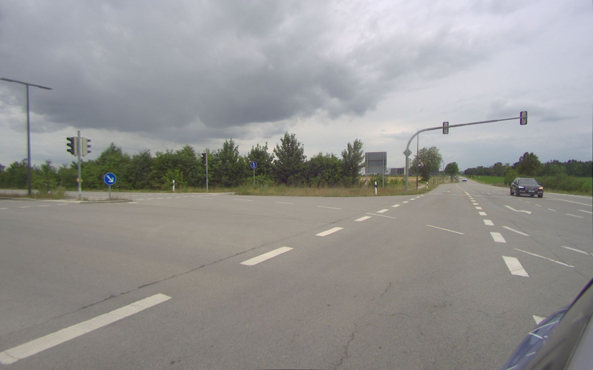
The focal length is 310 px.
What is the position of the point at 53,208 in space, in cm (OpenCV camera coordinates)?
(-937, 101, 1204)

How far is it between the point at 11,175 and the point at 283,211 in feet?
157

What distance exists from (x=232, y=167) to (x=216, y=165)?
160cm

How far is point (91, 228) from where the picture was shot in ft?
25.5

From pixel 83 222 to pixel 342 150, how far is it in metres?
32.2

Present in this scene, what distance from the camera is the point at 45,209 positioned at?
1154cm

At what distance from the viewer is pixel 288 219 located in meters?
10.1

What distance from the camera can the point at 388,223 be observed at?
944cm

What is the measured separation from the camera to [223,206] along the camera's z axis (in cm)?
1364

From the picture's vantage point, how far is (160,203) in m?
14.2

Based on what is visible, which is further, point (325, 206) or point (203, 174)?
point (203, 174)

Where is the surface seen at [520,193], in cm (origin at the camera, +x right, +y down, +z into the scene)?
(2120, 107, 2855)

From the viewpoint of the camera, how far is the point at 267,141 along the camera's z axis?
3552 centimetres

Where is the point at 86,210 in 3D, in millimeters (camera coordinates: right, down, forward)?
(-7567, 1039, 11262)

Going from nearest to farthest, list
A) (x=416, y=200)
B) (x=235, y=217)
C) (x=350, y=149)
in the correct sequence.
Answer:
(x=235, y=217) < (x=416, y=200) < (x=350, y=149)

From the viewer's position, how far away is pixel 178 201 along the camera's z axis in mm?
15486

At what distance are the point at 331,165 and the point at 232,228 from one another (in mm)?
29149

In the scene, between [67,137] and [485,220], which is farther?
[67,137]

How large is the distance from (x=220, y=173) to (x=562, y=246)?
28620 mm

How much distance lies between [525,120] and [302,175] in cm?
2129

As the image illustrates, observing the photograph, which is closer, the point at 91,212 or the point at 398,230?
the point at 398,230

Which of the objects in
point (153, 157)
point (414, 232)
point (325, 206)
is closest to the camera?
point (414, 232)

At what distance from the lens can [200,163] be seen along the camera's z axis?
31333 millimetres
